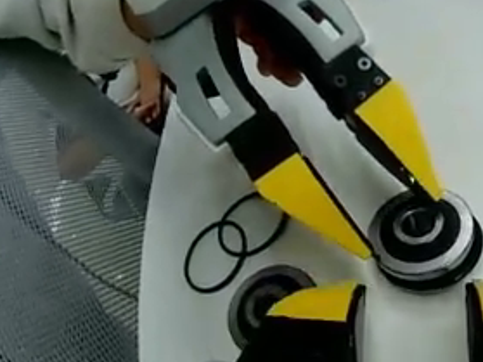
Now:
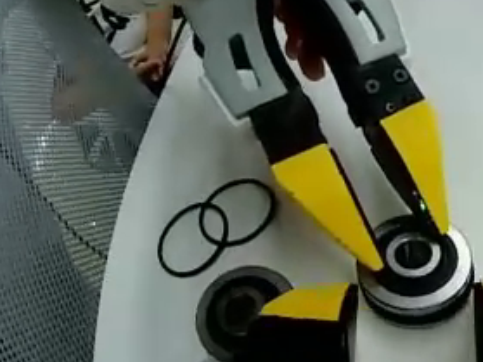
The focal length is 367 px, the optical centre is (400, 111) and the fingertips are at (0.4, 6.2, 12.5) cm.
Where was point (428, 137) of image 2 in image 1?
[404, 115]
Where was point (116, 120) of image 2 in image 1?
[124, 166]
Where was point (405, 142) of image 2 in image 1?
[382, 125]
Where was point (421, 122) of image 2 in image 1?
[393, 102]
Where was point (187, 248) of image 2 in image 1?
[211, 265]
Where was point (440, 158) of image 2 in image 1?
[420, 132]
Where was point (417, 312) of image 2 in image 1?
[430, 275]
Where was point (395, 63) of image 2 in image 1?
[357, 53]
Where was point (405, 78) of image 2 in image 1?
[370, 65]
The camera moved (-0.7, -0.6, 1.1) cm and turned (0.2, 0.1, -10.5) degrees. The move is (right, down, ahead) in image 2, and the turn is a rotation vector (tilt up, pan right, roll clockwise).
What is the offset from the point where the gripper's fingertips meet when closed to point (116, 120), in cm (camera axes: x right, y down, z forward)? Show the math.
In image 1: (124, 166)
Lens distortion: too large to triangulate
Depth by eye ≈ 23.0 cm
Right of the camera ≈ -22.9 cm
Down from the camera ≈ 0.7 cm
From the fingertips = (right, down, depth) - fingertips = (-22.9, 0.7, 23.0) - (0.4, 6.2, 12.5) = (-23.3, -5.5, 10.5) cm
If I closed now, would that point be between the fingertips? no
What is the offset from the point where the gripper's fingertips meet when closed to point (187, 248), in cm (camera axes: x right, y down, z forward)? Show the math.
In image 1: (211, 265)
Lens distortion: too large to triangulate
Depth by eye ≈ 14.9 cm
Right of the camera ≈ -10.5 cm
Down from the camera ≈ 6.7 cm
From the fingertips = (right, down, depth) - fingertips = (-10.5, 6.7, 14.9) - (0.4, 6.2, 12.5) = (-10.9, 0.5, 2.4) cm
If I closed now, would that point be between the fingertips? no
